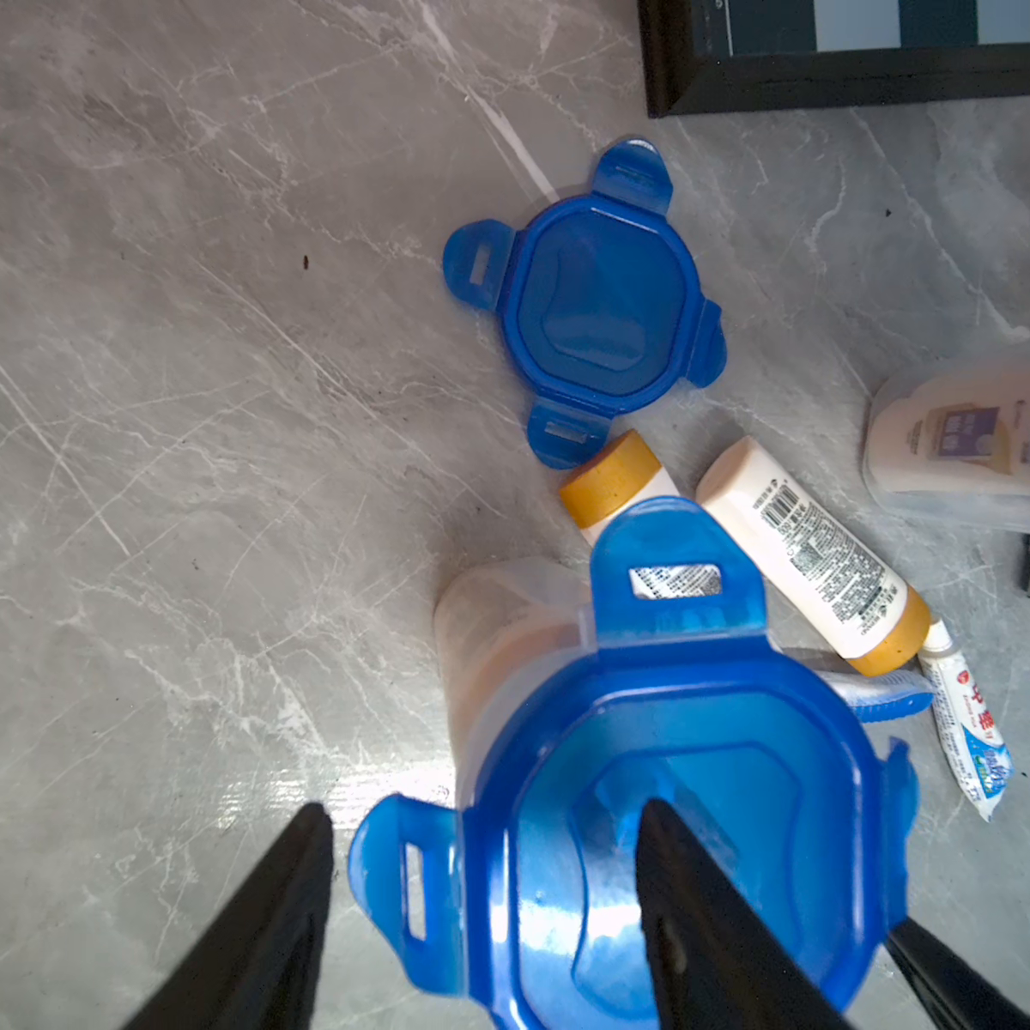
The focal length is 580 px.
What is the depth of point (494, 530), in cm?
24.7
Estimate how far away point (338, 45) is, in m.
0.226
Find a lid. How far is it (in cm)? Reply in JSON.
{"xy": [589, 284], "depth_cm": 23.7}
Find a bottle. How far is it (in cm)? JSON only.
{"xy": [858, 602], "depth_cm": 25.0}
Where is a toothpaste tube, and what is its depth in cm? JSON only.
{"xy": [978, 756], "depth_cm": 28.1}
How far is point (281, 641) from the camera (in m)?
0.236
